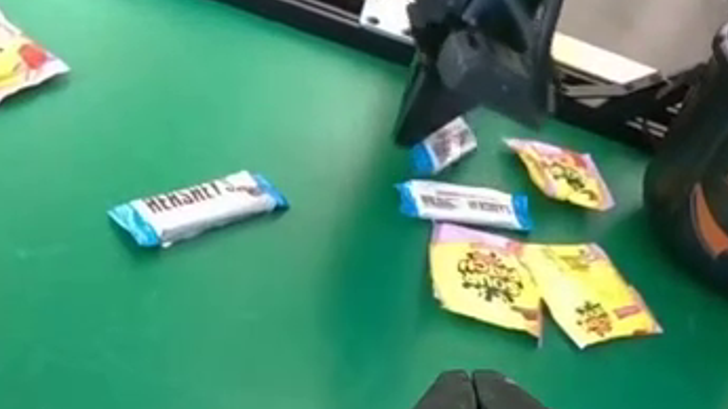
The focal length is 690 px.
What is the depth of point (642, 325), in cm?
41.6
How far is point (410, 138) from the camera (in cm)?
43.3
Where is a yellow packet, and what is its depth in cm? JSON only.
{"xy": [486, 291], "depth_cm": 39.3}
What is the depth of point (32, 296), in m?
0.307
